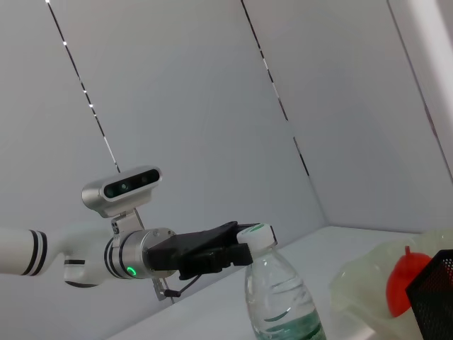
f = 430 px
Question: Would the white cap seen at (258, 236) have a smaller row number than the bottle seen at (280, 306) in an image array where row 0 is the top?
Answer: yes

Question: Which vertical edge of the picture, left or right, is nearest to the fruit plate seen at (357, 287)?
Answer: right

